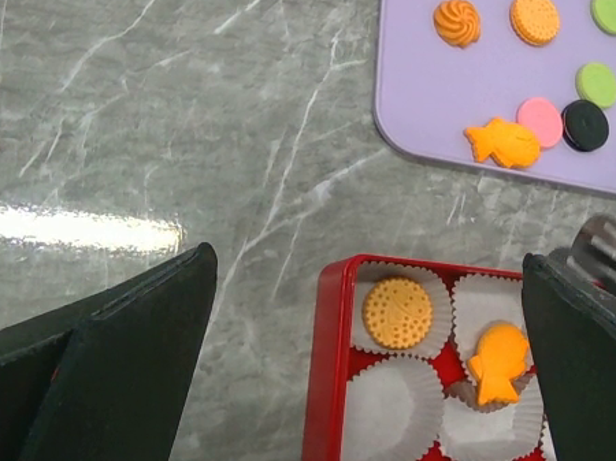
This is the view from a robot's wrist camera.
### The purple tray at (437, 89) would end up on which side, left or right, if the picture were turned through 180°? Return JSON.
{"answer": "left"}

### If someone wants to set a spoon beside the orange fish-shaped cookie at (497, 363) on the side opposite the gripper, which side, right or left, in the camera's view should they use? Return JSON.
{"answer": "right"}

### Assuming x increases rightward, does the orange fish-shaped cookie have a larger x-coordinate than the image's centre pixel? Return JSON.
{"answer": "yes"}

